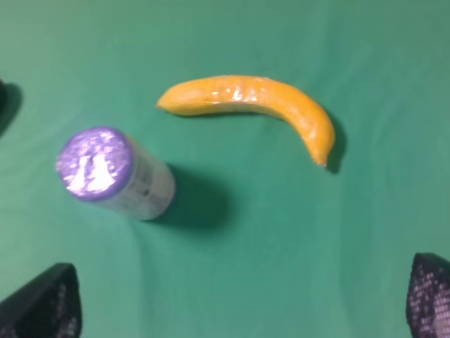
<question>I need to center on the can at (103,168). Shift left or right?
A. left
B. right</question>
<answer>A</answer>
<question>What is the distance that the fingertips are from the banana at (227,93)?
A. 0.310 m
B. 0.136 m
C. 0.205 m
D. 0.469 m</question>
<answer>A</answer>
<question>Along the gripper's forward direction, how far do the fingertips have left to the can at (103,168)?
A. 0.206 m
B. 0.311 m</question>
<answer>A</answer>
